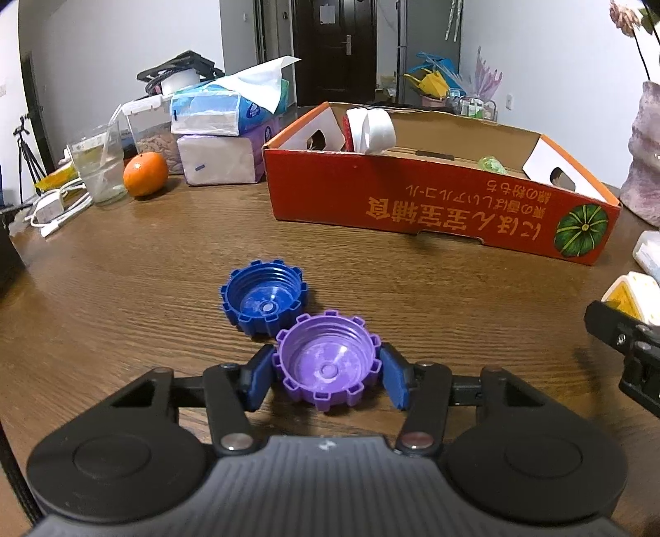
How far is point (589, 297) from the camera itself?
196 mm

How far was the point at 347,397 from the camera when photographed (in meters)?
0.14

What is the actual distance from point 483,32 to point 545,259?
2.32 m

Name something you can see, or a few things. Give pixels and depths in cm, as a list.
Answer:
- worktop [123,264]: 24.7 cm
- purple cap [326,362]: 15.5 cm

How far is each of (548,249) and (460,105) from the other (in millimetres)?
1744

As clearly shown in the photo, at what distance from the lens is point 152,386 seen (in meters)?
0.08

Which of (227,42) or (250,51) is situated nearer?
(227,42)

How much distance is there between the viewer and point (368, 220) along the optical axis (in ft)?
0.86

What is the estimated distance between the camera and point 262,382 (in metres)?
0.12

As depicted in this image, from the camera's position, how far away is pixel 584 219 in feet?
0.65

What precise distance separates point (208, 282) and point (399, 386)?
0.553 ft

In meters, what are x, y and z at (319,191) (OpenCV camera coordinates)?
(-0.007, -0.070, 0.252)

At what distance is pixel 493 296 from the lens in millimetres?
204

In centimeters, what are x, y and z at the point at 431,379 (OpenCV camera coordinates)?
(3.4, 3.5, 9.5)

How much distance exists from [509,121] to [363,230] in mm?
1689

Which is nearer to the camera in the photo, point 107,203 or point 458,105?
point 107,203

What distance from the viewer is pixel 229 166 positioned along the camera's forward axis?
0.34m

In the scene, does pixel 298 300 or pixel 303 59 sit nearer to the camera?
pixel 298 300
